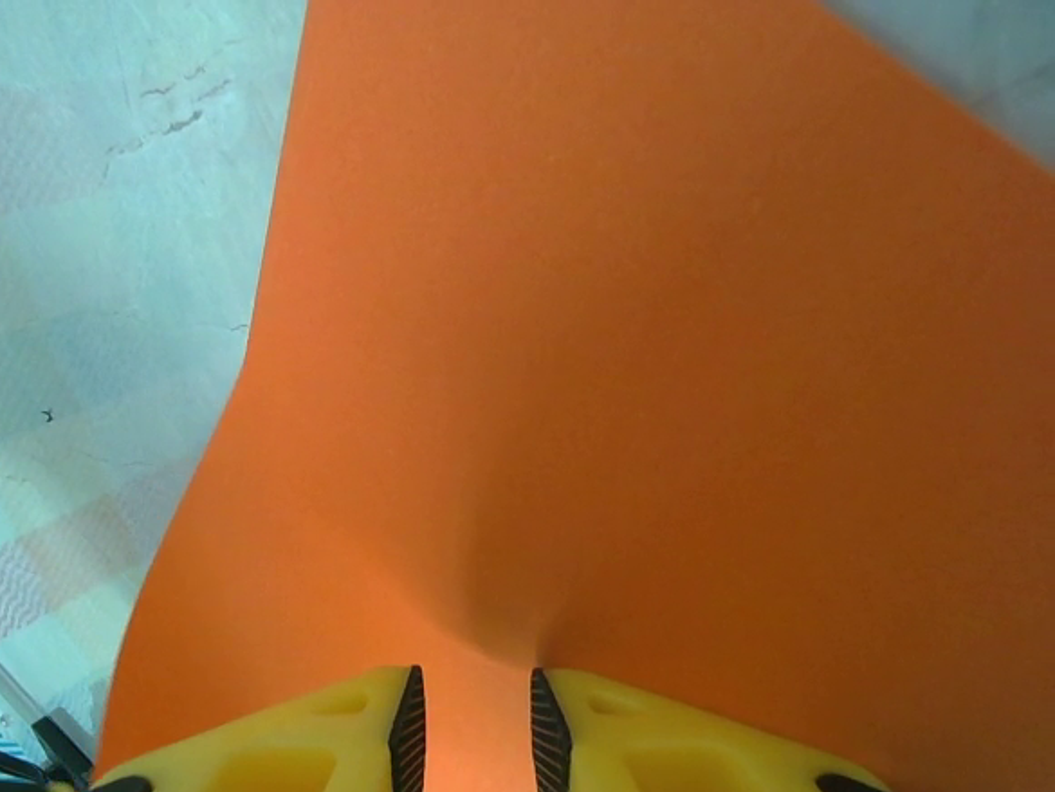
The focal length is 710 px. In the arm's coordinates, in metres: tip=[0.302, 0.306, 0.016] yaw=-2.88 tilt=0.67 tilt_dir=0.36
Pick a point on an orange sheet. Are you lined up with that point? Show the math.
Orange sheet: pixel (648, 377)
Going straight down, the gripper lands at: (507, 674)
Offset right in the picture ≈ 0.015 m
Offset up in the picture ≈ 0.049 m
Picture right, in the arm's axes = (cos(yaw), sin(yaw)) = (cos(-2.88), sin(-2.88)) = (-0.966, -0.259)
Picture up, in the arm's axes = (-sin(yaw), cos(yaw)) = (0.259, -0.966)
Move = offset right · picture right + offset up · picture up = 0.015 · (-0.966, -0.259) + 0.049 · (0.259, -0.966) = (-0.002, -0.051) m
Goal = tip + move = (0.302, 0.306) + (-0.002, -0.051) = (0.300, 0.255) m
Length of the move = √((-0.002)² + (-0.051)²) = 0.051 m
Lined up (within 0.02 m)? 0.051 ≥ 0.02, so no
